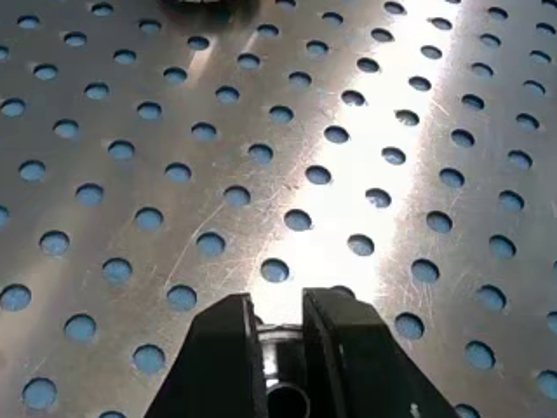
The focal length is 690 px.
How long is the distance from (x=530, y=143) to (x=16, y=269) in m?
0.136

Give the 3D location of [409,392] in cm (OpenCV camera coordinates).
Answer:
(1.4, 2.0, 7.5)

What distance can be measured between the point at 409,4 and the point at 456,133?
0.055m

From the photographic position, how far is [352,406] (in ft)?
0.238

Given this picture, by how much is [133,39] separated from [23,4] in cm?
3.5

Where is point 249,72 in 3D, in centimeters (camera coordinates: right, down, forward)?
(-0.8, -3.8, 19.2)

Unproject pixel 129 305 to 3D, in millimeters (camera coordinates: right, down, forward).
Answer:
(-31, 20, 143)

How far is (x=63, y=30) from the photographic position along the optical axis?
0.190 m

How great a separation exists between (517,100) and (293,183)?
7.5 centimetres

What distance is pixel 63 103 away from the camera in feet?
0.569

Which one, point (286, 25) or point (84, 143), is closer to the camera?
point (84, 143)

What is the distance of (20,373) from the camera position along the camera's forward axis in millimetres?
130

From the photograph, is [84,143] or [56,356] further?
[84,143]

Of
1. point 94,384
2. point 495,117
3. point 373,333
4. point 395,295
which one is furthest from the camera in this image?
point 495,117

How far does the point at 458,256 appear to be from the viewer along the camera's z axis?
0.539ft

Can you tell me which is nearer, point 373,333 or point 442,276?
point 373,333

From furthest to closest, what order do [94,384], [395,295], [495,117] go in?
[495,117]
[395,295]
[94,384]

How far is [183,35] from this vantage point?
0.649ft

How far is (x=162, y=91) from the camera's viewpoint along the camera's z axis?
18.2cm

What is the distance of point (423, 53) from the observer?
212 millimetres

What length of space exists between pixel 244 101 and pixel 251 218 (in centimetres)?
3.9

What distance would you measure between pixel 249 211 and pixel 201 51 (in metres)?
0.057

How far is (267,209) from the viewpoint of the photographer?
164 mm
